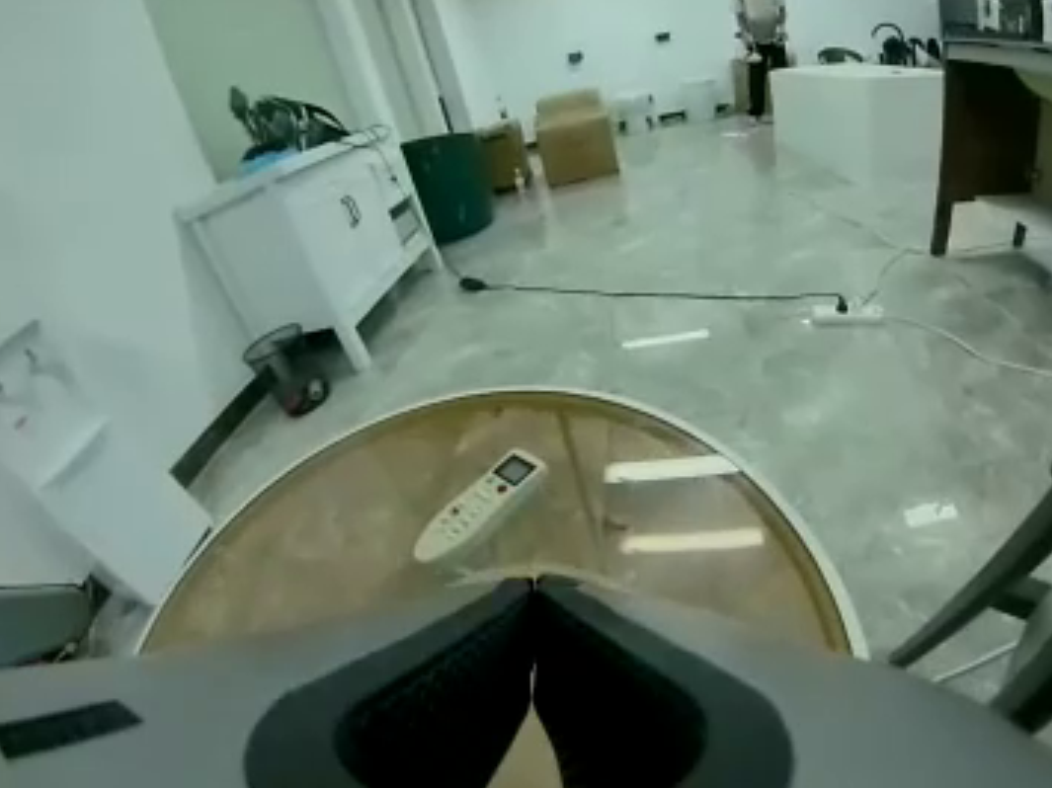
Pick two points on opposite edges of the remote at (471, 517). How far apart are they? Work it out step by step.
Physical size: about 12.8 cm
Endpoints: (424, 565), (535, 454)
Apparent size = sqrt((535 - 424)^2 + (565 - 454)^2) = 157 px
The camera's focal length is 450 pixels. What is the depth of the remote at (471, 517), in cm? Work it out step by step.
Distance = focal length * physical size / apparent size = 450 * 12.8 / 157 = 36.7 cm
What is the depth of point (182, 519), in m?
0.997
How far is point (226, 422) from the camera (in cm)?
148.8
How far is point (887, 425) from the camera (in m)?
0.836
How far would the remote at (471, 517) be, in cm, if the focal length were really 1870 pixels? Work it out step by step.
Distance = focal length * physical size / apparent size = 1870 * 12.8 / 157 = 152.5 cm
